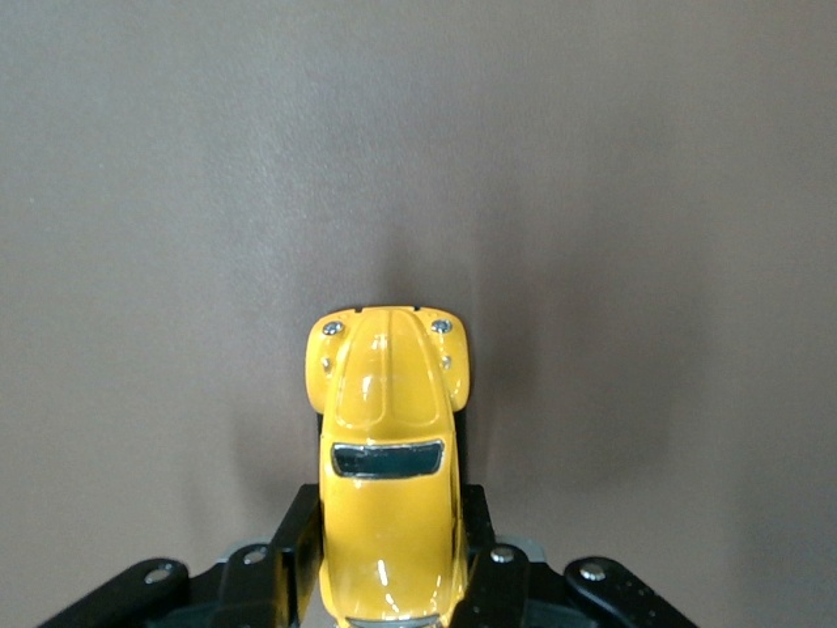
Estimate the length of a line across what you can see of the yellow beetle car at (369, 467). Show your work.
True span ≈ 3.7 cm
Endpoints: (319, 467), (458, 467)
Span in the image = 458 − 319 = 139 px
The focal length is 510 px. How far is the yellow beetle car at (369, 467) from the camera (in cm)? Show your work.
Distance from the camera = focal length × true span / span in the image = 510 × 3.7 / 139 = 13.6 cm
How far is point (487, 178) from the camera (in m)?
0.15
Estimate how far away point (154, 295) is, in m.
0.15
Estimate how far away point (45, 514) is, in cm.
15.9
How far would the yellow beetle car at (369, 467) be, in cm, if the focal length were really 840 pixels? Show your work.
Distance from the camera = focal length × true span / span in the image = 840 × 3.7 / 139 = 22.4 cm
